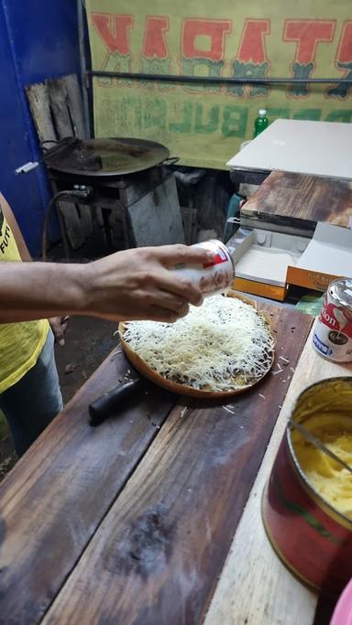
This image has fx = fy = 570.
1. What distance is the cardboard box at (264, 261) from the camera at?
113.7 cm
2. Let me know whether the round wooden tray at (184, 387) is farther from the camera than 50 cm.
yep
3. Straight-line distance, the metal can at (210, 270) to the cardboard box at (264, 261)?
40.2 cm
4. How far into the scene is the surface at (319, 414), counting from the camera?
70.5 cm
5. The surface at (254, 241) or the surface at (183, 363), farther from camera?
the surface at (254, 241)
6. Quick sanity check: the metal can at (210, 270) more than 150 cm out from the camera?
nope
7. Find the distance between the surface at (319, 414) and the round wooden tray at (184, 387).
18.8 cm
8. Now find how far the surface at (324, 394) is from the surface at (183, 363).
21.1 cm
